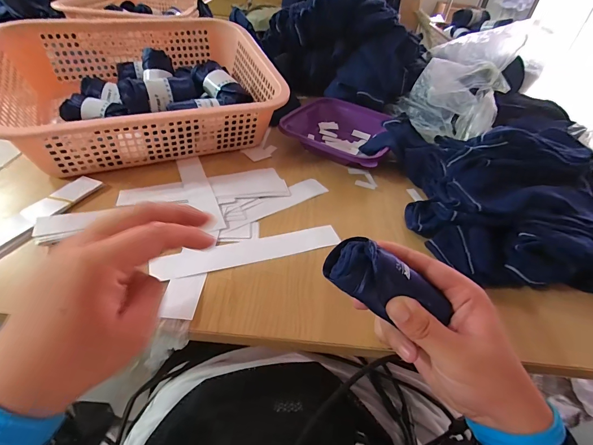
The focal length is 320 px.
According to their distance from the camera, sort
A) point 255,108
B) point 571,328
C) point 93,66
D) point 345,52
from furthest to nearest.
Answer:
point 345,52 > point 93,66 > point 255,108 > point 571,328

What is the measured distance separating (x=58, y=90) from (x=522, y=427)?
744 millimetres

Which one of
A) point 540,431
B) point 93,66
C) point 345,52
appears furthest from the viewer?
point 345,52

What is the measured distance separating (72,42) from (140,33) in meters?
0.107

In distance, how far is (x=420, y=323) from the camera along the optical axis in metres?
0.228

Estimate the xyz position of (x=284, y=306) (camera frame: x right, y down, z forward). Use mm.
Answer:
(-12, 85, 320)

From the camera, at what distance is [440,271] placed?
9.96 inches

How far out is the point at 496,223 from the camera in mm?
353

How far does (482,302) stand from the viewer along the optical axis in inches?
9.62

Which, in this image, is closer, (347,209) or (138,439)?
(138,439)

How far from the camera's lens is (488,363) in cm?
22.2

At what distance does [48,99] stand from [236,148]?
1.091 ft

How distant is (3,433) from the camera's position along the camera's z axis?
180 millimetres

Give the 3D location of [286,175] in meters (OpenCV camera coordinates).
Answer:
(-0.015, -0.071, 0.485)

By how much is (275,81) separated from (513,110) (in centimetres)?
43.3

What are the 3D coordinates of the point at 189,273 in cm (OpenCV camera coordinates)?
(-11.4, 5.4, 33.6)

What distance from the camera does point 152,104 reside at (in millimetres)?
450

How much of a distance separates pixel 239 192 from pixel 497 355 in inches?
13.28

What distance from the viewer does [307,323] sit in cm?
30.8

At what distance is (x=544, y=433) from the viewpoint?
22.2cm

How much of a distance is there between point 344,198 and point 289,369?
0.785ft

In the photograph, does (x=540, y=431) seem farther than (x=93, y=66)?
No

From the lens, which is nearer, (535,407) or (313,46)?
(535,407)
